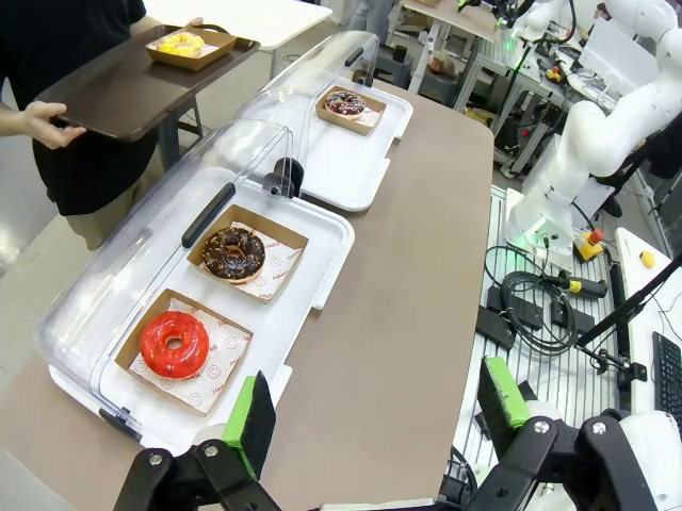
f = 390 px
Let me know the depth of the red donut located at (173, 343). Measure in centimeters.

That's 47.0 cm.

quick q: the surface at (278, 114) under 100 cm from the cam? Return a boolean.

true

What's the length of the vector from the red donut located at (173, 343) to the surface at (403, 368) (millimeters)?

approx 324 mm

